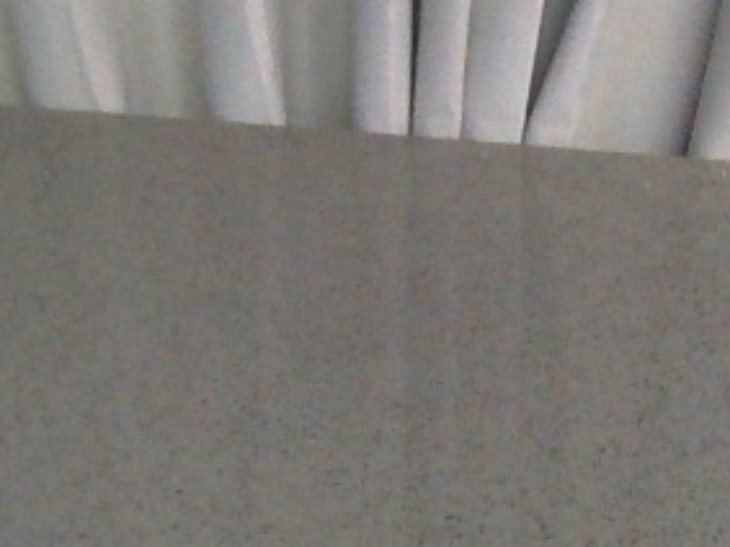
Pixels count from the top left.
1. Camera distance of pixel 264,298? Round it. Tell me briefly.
Estimated at 52 cm.
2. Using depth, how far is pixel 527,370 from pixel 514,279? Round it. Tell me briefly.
Straight line: 7 cm.
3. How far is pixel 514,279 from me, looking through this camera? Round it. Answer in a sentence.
It's 54 cm away.
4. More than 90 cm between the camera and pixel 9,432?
No
